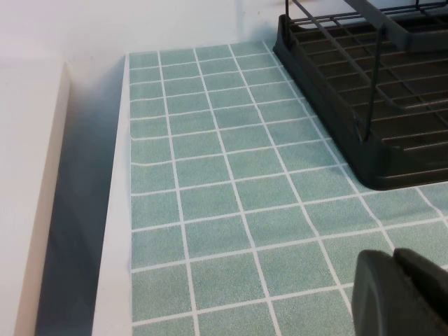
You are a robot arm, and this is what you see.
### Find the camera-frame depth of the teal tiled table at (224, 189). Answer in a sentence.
The teal tiled table at (224, 189) appears at a camera distance of 367 mm.

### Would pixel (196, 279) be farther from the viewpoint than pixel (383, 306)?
Yes

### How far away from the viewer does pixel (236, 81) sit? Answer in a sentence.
Judging by eye, pixel (236, 81) is 531 mm from the camera.

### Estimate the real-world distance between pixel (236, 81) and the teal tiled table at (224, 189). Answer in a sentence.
From pixel (236, 81) to the teal tiled table at (224, 189) it is 209 mm.

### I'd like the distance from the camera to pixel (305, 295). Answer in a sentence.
In this image, the depth of pixel (305, 295) is roughly 281 mm.

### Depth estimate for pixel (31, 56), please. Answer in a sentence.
From where the picture was taken, pixel (31, 56) is about 608 mm away.

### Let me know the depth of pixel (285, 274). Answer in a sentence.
The image puts pixel (285, 274) at a depth of 296 mm.

